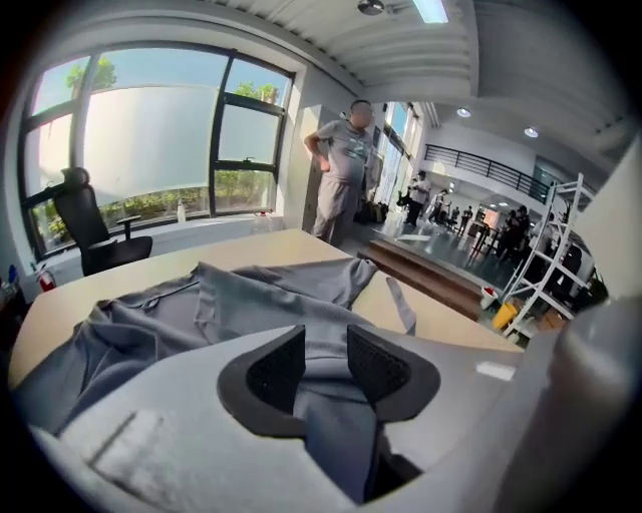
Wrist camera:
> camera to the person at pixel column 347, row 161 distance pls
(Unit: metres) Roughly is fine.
1.1
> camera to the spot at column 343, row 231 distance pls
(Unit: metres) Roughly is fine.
1.6
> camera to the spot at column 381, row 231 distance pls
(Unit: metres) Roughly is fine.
2.5
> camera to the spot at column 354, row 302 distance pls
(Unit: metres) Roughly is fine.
0.3
